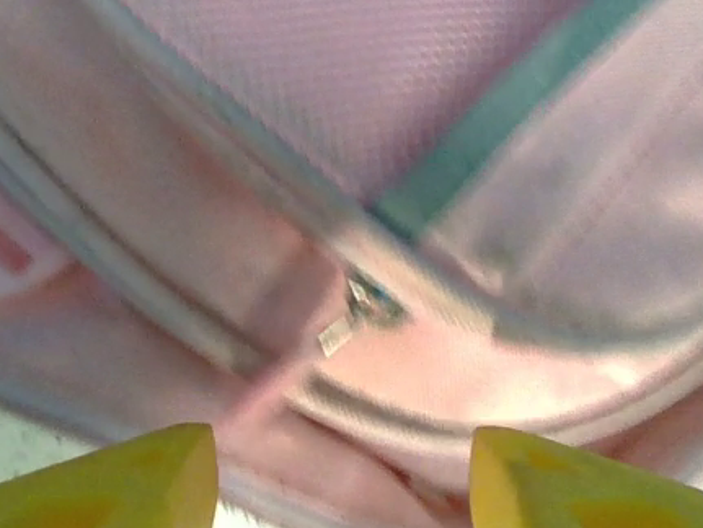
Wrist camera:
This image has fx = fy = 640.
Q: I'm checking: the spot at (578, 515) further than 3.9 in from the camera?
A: no
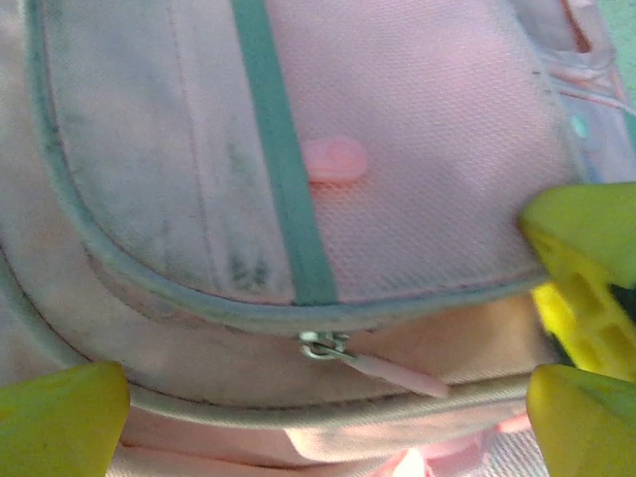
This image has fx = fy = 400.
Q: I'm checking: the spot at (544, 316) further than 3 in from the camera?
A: yes
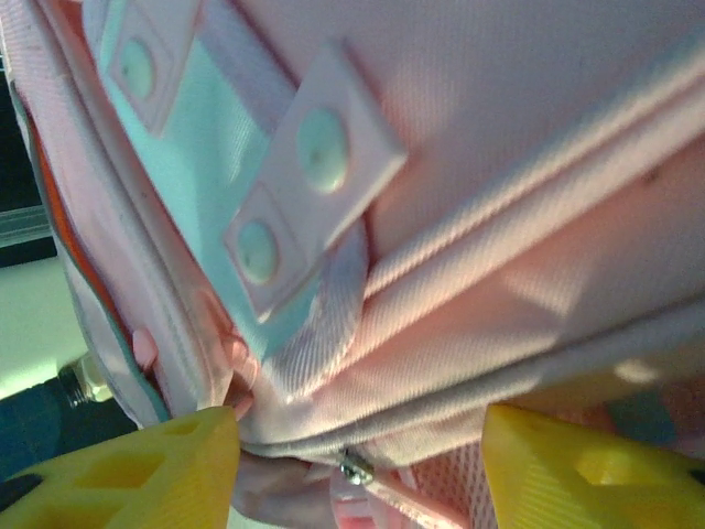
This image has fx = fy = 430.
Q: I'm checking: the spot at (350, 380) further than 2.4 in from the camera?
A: yes
